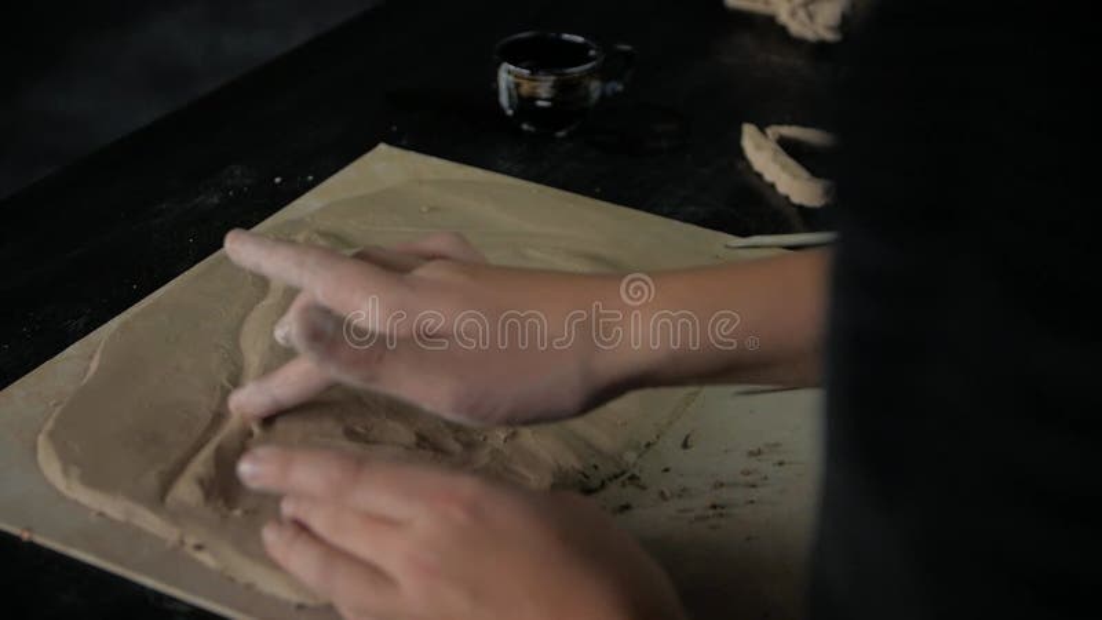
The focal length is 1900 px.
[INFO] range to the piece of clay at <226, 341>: 88.5 centimeters
